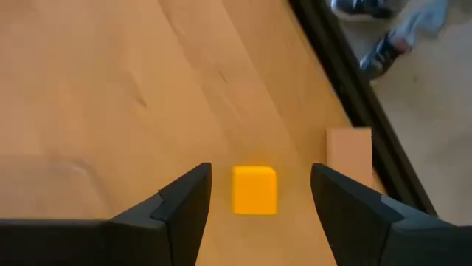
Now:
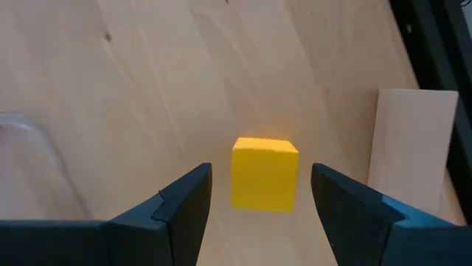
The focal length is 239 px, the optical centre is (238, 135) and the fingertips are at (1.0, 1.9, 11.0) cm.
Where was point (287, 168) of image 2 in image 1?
[269, 184]
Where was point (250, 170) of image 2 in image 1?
[243, 186]
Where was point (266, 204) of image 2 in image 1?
[256, 210]
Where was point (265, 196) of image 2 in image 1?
[255, 204]
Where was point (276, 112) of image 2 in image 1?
[258, 147]
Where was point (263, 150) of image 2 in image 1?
[252, 173]
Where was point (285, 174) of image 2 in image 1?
[268, 189]
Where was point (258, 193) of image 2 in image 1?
[250, 202]
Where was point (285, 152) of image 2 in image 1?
[265, 173]
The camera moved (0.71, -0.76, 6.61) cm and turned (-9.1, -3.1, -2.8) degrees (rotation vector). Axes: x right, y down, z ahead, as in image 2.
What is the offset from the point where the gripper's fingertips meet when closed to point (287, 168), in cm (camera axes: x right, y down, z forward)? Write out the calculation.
Same point in image 1: (269, 184)
Lens distortion: small
With the camera's turn undone = (269, 184) rotated by (9.1, 3.1, 2.8) degrees = (280, 147)
Disparity in y = 147 - 168 = -21 px
Pixels from centre = 147 - 135 = 12 px
Depth = (focal length * move down - pixels from centre * move ahead) / disparity = (239 * (-0.76) - 12 * 6.61) / (-21) = (-181.64 - 79.32) / (-21) = -260.96 / (-21) = 12.4 cm
Right of the camera = (x - centre x) * depth / focal length = (287 - 238) * 12.4 / 239 = 2.5 cm
Down from the camera = (y - centre y) * depth / focal length = (168 - 135) * 12.4 / 239 = 1.7 cm
From the fingertips = (right, down, depth) - fingertips = (2.5, 1.7, 12.4) - (1.0, 1.9, 11.0) = (1.5, -0.2, 1.4) cm
Between the fingers? maybe
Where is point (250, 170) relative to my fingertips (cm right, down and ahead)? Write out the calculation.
Same point in image 1: (243, 186)
Lens distortion: small
With the camera's turn undone = (243, 186) rotated by (9.1, 3.1, 2.8) degrees = (254, 148)
Disparity in y = 148 - 170 = -22 px
Pixels from centre = 148 - 135 = 13 px
Depth = (focal length * move down - pixels from centre * move ahead) / disparity = (239 * (-0.76) - 13 * 6.61) / (-22) = (-181.64 - 85.93) / (-22) = -267.57 / (-22) = 12.2 cm
Right of the camera = (x - centre x) * depth / focal length = (250 - 238) * 12.2 / 239 = 0.6 cm
Down from the camera = (y - centre y) * depth / focal length = (170 - 135) * 12.2 / 239 = 1.8 cm
From the fingertips = (right, down, depth) - fingertips = (0.6, 1.8, 12.2) - (1.0, 1.9, 11.0) = (-0.4, -0.1, 1.2) cm
Between the fingers? maybe
